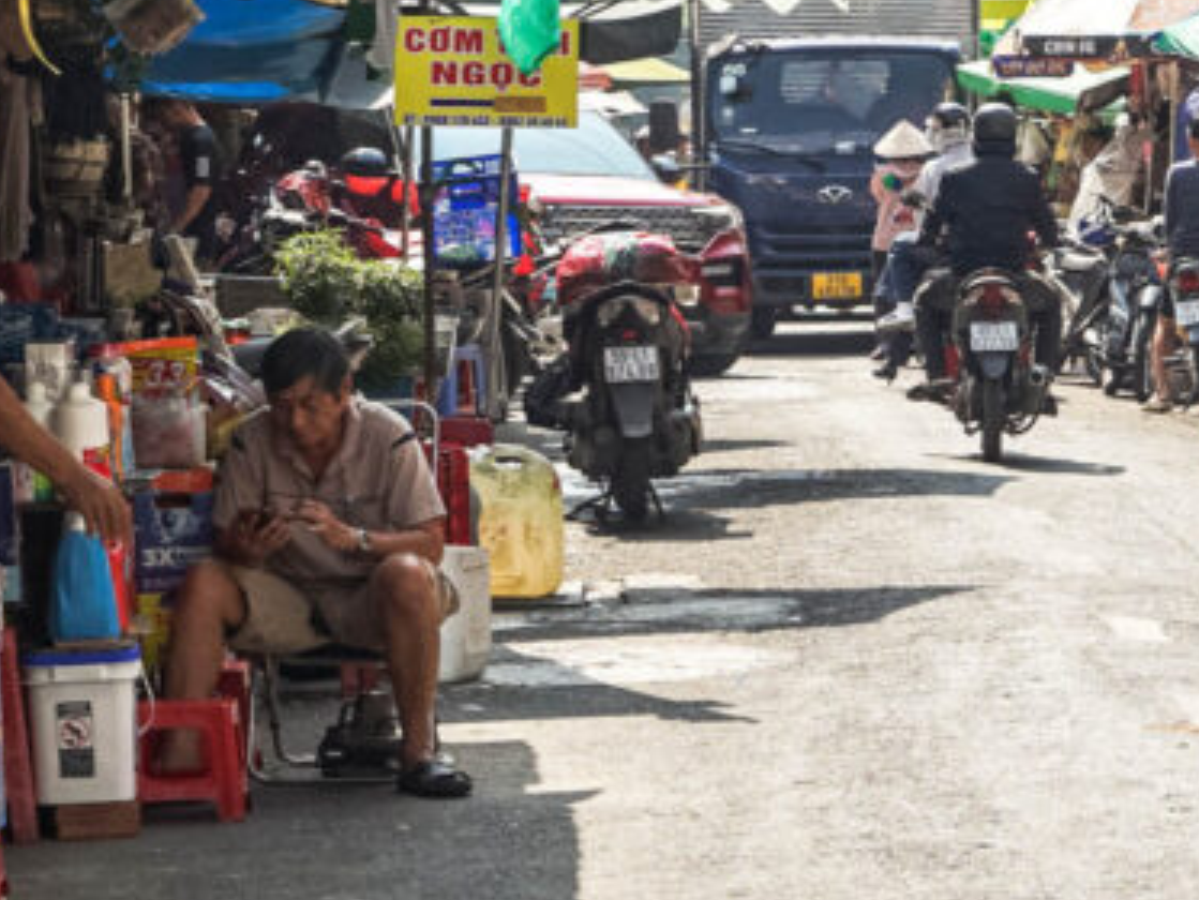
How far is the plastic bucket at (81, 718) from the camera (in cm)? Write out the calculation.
Edge pixels: (81, 653), (81, 805)
Actual size ≈ 38.4 cm
Size in pixels = 805 - 653 = 152 px
Focal length ≈ 4220 px
Distance = focal length * actual size / size in pixels = 4220 * 38.4 / 152 = 1066.1 cm
